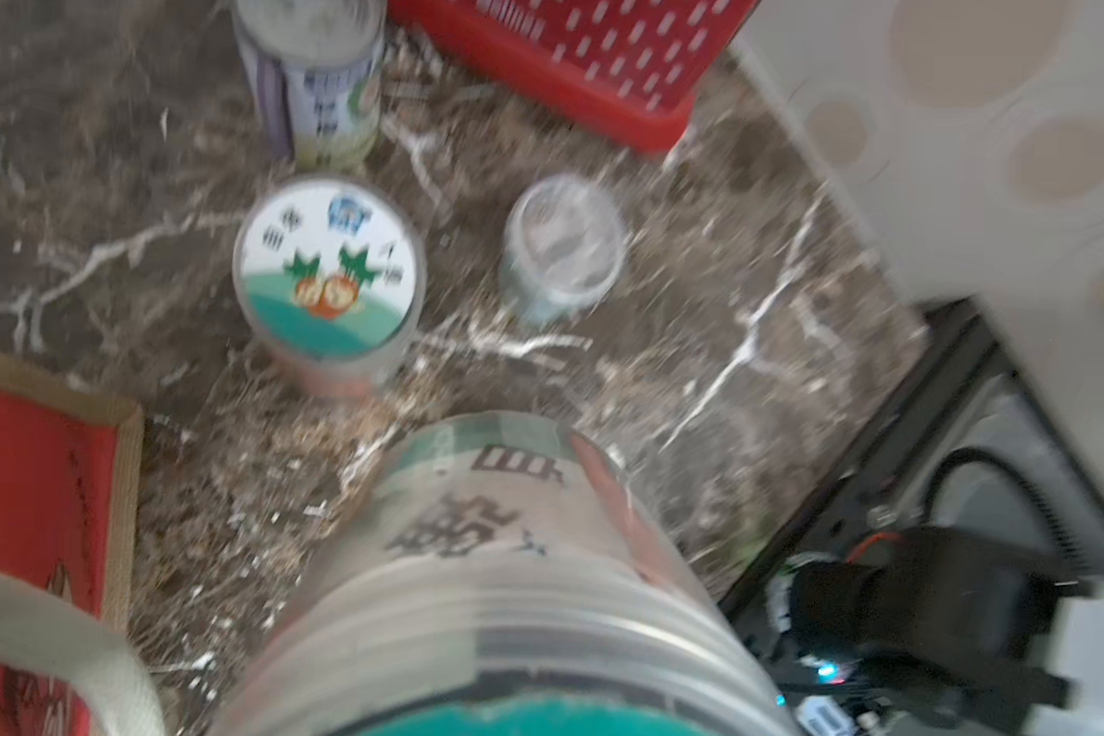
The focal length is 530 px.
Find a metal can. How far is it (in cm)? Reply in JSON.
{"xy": [307, 4], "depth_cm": 25.8}
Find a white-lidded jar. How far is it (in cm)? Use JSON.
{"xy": [563, 235], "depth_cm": 30.0}
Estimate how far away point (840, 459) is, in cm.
40.5
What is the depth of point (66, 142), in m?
0.294
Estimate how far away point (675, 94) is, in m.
0.336
